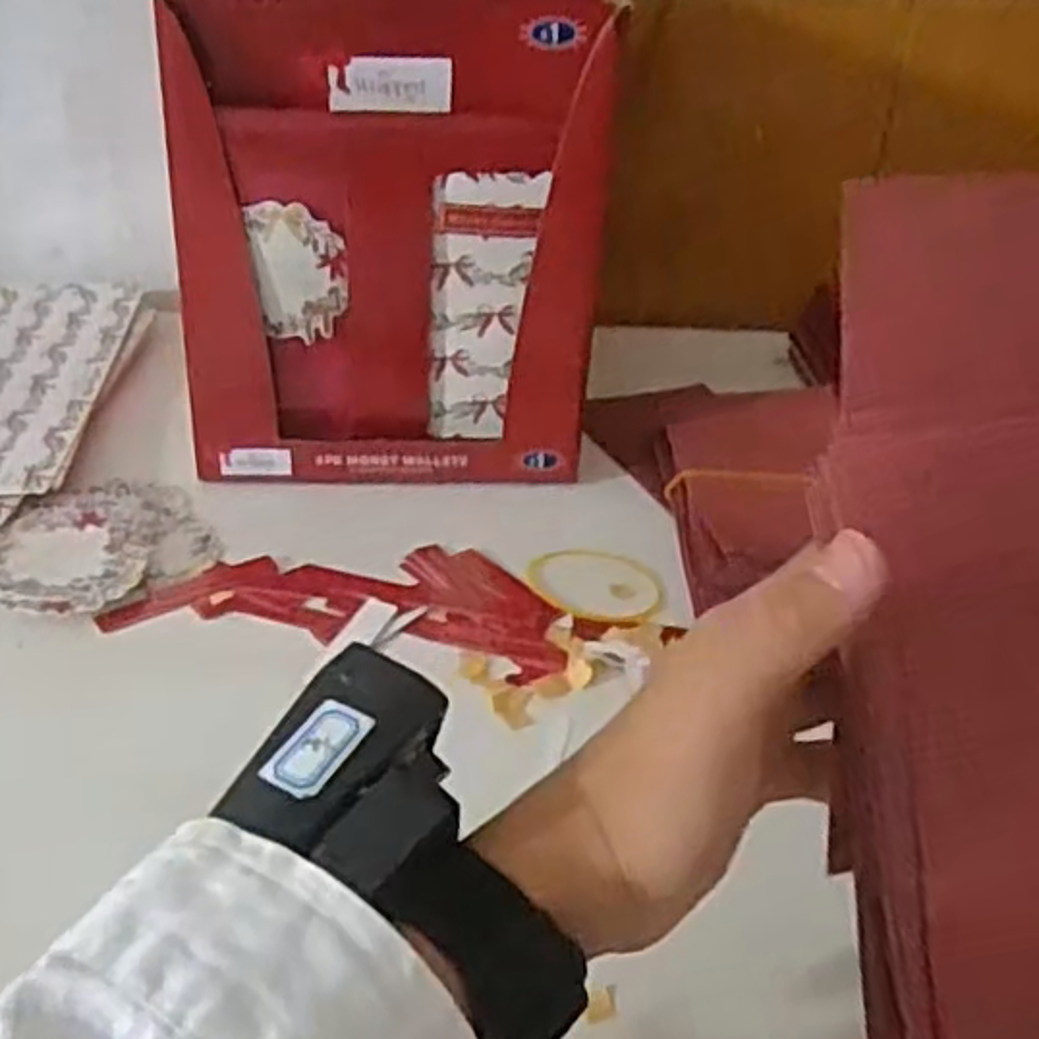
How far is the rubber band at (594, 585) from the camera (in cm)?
52.5
